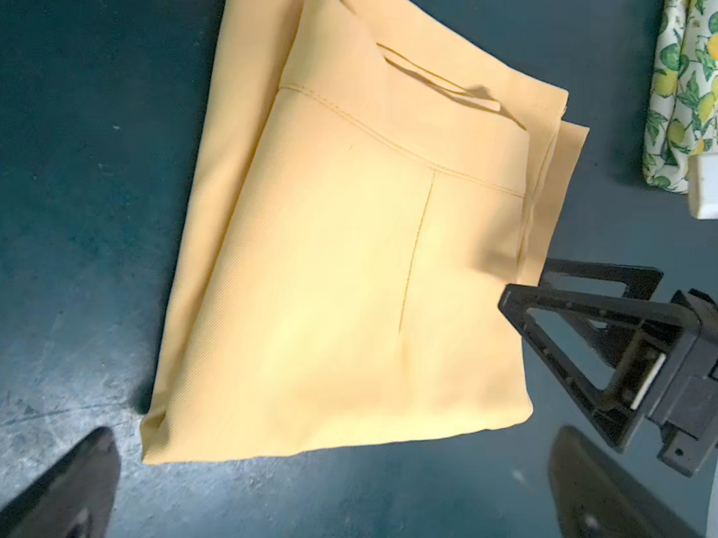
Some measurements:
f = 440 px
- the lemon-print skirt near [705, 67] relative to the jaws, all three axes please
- Right by 298mm, up by 25mm, forward by 289mm
